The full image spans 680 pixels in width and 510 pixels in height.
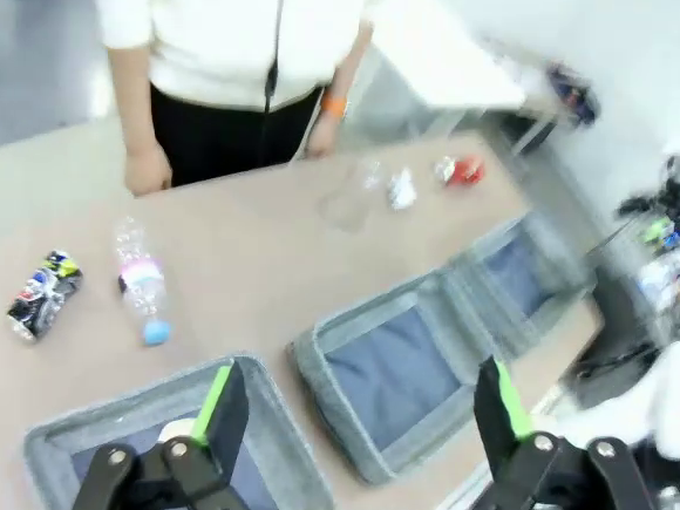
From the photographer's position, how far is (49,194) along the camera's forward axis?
138.1cm

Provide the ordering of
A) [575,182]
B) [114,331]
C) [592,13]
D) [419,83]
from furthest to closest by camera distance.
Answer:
[575,182], [592,13], [419,83], [114,331]

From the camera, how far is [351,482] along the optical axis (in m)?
0.502

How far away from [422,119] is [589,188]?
1697 mm

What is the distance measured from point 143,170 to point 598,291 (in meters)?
1.646

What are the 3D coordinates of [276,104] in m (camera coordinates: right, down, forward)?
(-0.111, -0.261, 0.704)

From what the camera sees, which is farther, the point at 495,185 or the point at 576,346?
the point at 495,185

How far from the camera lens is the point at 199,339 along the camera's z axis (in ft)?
1.698

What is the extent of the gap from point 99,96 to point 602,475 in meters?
2.183

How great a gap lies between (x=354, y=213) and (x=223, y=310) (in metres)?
0.276

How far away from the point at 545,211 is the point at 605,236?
76.6 centimetres

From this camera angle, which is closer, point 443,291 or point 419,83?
point 443,291

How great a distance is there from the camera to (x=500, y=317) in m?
0.698

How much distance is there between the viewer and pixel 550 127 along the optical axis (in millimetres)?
2866

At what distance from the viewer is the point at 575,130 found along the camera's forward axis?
3.093 meters

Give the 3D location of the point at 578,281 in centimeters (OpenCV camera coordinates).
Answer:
(52.0, 5.7, 82.8)

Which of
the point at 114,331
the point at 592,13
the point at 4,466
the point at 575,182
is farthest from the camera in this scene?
the point at 575,182

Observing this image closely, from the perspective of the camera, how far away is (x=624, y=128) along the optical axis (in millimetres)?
2732

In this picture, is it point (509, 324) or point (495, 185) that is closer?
point (509, 324)

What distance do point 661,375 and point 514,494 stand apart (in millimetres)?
855

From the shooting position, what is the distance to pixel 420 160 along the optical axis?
903 mm

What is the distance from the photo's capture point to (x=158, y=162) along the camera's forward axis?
689 millimetres

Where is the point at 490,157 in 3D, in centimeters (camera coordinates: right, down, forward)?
(39.8, -25.8, 106.0)
